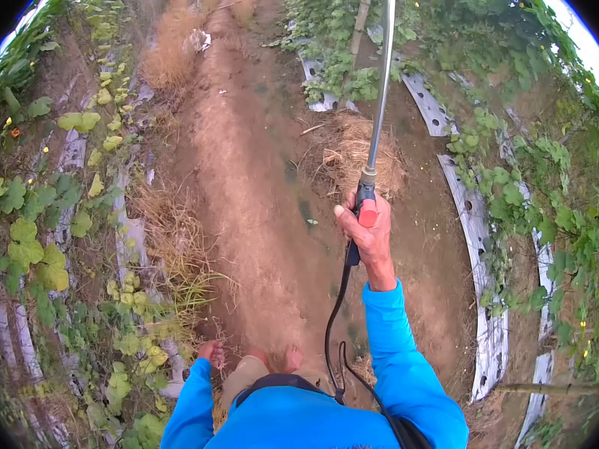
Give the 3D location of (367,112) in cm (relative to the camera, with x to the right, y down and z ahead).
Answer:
(73.7, -121.9, 220.0)

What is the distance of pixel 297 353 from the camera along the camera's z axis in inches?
47.65

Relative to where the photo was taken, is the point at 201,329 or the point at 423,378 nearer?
the point at 423,378

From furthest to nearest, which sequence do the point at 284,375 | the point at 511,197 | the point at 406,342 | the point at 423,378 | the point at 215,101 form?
the point at 215,101
the point at 511,197
the point at 284,375
the point at 406,342
the point at 423,378

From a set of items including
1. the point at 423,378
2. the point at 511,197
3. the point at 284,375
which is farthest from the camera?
the point at 511,197

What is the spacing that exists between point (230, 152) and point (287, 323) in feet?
4.31

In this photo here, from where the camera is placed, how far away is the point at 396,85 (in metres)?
2.42

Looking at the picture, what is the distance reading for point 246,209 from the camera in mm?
1549

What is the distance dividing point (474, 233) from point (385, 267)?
204.0cm

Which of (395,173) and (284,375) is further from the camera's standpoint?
(395,173)

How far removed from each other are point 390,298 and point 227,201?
4.638 feet

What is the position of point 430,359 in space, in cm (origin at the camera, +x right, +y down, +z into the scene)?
(99.7, 100.1, 130.0)

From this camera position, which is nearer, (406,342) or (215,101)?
(406,342)

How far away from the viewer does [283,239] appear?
167.4 centimetres

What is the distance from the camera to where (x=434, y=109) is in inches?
86.79

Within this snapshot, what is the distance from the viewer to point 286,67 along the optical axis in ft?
8.02

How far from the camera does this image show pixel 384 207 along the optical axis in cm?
30.6

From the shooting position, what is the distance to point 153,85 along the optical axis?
88.32 inches

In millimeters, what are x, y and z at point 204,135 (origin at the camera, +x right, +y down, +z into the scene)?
(-844, -802, 1821)

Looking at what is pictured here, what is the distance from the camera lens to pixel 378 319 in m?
0.35

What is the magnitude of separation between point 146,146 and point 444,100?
3.60 m

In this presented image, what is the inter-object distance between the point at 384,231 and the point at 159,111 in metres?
2.65

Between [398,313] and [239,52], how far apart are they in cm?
355.4
